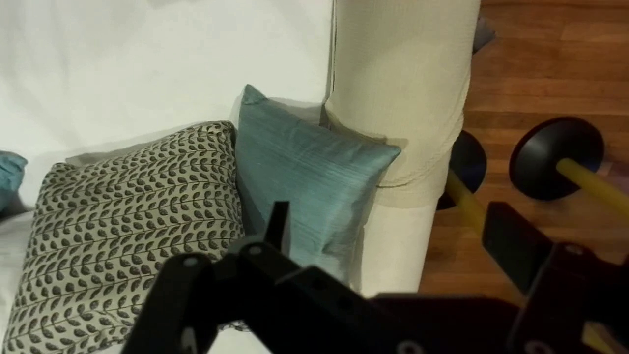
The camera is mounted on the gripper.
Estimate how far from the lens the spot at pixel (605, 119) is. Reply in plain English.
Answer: The spot at pixel (605, 119) lies at roughly 52 inches from the camera.
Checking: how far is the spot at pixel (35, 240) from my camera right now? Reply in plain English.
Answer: The camera sees the spot at pixel (35, 240) at a depth of 24 inches.
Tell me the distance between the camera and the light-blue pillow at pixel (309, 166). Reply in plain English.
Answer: The light-blue pillow at pixel (309, 166) sits 27 inches from the camera.
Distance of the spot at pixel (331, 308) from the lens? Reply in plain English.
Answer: The camera's distance to the spot at pixel (331, 308) comes out to 3 inches.
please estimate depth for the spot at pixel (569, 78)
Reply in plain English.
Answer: From the lens, the spot at pixel (569, 78) is about 49 inches away.
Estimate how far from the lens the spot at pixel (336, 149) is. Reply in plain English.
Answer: In camera coordinates, the spot at pixel (336, 149) has a depth of 26 inches.
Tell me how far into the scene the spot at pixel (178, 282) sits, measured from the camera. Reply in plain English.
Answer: The scene depth at the spot at pixel (178, 282) is 4 inches.
